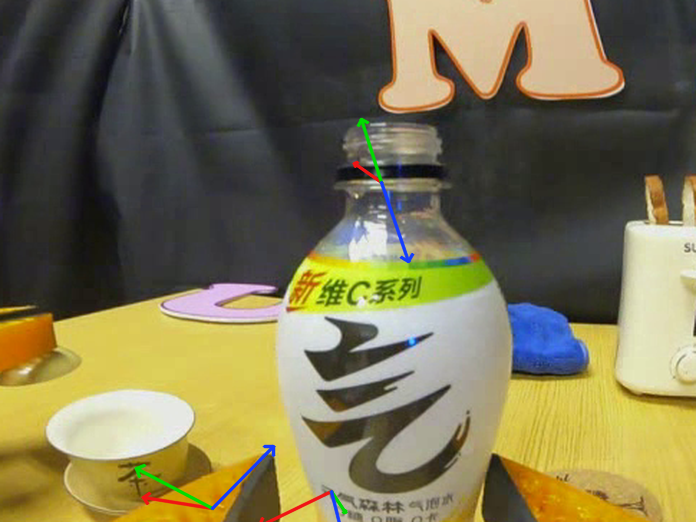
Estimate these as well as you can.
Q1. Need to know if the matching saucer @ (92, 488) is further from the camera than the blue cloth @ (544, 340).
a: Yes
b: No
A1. b

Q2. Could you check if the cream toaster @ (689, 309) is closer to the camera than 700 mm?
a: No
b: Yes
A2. b

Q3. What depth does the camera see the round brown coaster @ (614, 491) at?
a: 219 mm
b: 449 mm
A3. a

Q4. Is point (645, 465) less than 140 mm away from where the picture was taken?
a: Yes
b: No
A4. b

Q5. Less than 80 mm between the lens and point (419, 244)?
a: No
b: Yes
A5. a

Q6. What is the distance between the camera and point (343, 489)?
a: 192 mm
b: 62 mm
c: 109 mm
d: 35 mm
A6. c

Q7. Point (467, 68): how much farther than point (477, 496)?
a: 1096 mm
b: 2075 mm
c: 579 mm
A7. c

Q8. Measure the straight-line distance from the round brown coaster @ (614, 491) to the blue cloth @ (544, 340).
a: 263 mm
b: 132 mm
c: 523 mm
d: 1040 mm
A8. a

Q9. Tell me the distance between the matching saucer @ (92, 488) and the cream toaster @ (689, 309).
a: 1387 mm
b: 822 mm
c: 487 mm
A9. c

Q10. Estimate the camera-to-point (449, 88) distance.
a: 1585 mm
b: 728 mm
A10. b

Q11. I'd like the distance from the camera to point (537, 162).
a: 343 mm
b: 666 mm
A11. b

